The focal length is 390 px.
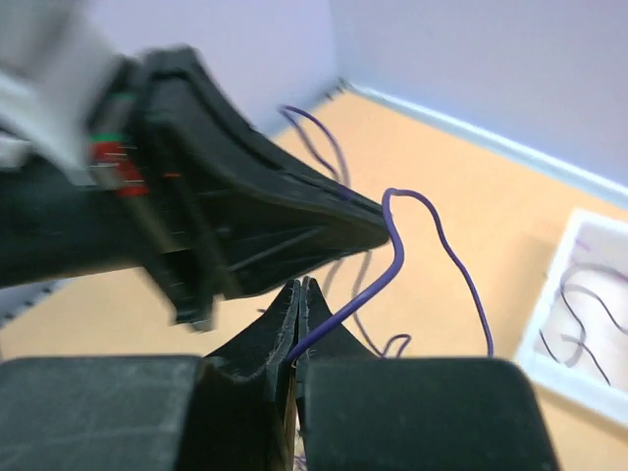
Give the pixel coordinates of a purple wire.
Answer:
[391,274]

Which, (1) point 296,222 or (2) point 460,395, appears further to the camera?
(1) point 296,222

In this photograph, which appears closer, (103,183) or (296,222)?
(103,183)

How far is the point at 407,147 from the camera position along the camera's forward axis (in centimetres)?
63.6

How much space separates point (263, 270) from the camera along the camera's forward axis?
0.584 feet

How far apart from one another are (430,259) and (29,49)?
0.46 metres

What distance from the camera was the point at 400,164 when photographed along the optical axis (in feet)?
2.01

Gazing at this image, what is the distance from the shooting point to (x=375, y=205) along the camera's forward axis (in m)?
0.19

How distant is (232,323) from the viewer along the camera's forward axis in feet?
1.59

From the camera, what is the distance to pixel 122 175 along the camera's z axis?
11.4 centimetres

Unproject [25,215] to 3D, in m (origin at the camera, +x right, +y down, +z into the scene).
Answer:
(-0.104, -0.008, 0.138)

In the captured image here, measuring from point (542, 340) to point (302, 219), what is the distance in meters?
0.36

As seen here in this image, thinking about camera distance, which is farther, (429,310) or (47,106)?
(429,310)

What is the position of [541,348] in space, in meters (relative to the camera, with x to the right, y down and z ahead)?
(0.232, 0.114, 0.396)

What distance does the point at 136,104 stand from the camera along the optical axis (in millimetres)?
112

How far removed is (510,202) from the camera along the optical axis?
1.738ft

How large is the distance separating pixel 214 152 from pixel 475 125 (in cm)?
60.7

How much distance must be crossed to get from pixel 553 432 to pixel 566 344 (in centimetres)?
8.9
